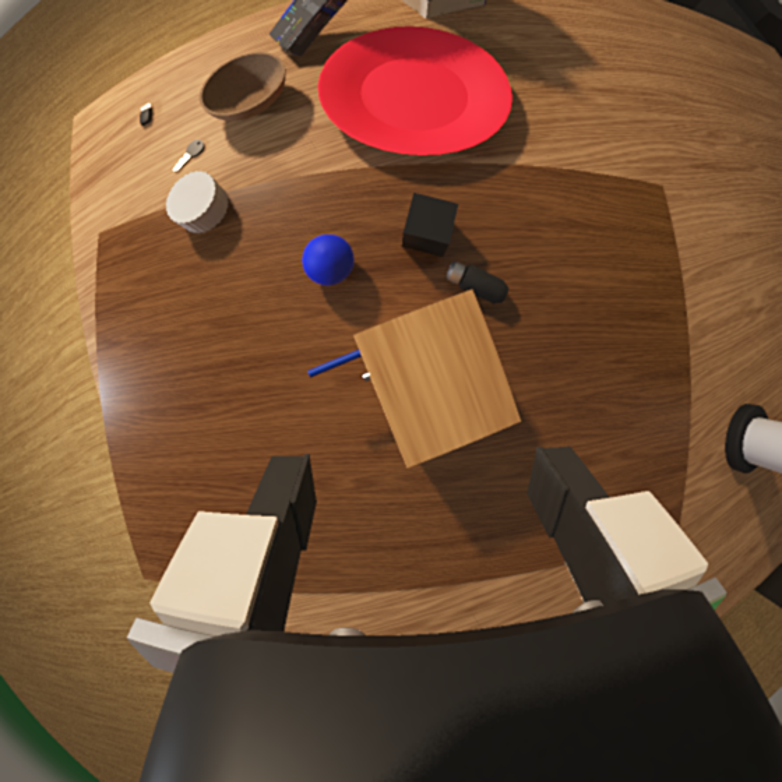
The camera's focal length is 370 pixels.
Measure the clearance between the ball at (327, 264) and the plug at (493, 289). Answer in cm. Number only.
7.8

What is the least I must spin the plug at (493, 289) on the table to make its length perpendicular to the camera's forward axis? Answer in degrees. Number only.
23

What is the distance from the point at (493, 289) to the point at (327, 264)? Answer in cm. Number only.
13.6

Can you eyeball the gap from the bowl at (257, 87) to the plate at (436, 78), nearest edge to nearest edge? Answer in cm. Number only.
3.4

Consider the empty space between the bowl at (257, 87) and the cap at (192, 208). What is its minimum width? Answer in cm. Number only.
6.3

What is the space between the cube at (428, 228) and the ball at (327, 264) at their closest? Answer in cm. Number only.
4.2

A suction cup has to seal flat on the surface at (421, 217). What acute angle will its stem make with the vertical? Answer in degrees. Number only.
0

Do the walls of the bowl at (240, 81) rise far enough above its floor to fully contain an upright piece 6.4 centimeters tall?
No

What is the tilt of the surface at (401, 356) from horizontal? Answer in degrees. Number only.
0

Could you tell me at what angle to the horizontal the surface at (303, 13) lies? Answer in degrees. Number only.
40

